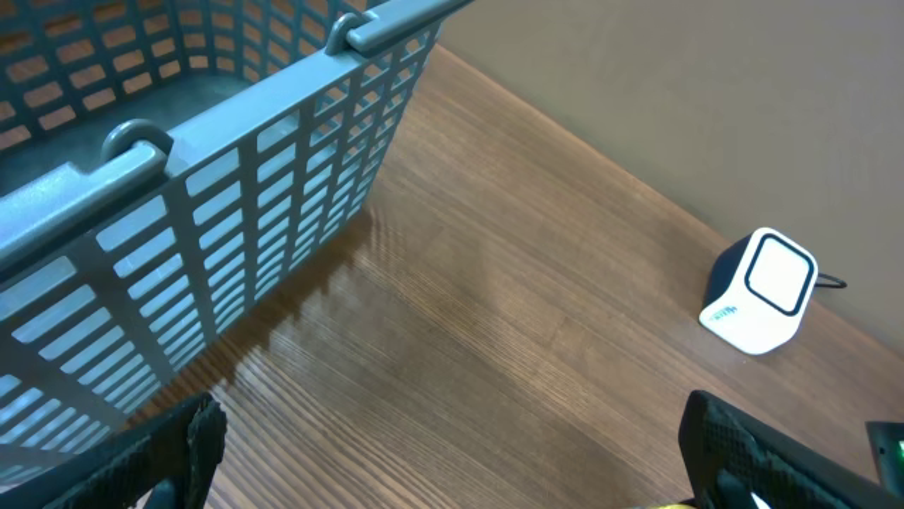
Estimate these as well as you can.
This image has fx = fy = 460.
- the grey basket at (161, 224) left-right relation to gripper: Left.
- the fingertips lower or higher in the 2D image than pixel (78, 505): Higher.
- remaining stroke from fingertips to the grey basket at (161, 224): 9.7 centimeters.
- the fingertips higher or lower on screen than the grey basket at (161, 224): Lower.
